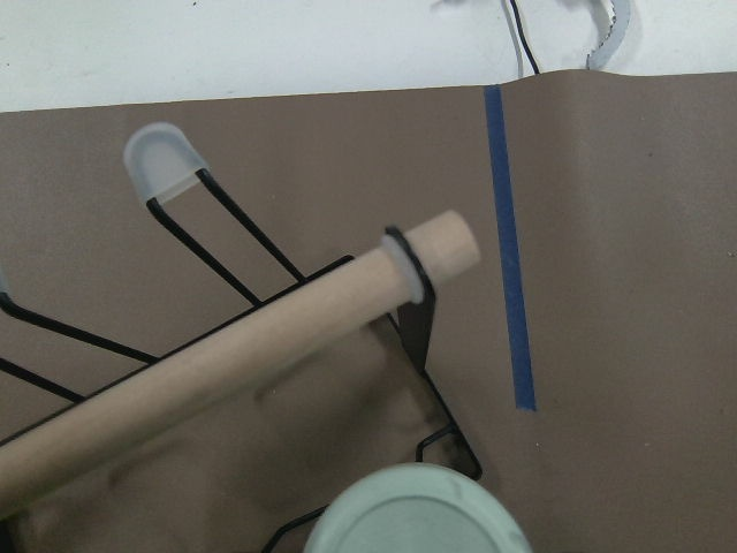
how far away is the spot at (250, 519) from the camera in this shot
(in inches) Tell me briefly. Roughly 10.6 in.
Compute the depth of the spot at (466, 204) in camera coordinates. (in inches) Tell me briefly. Estimated at 12.3 in.
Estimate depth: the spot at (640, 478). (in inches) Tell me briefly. Its depth is about 10.5 in.
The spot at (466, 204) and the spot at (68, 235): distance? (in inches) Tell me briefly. Roughly 9.4 in in a straight line.
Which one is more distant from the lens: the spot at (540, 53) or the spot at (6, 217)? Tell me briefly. That would be the spot at (540, 53).
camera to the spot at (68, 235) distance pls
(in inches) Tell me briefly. Close to 12.7 in.
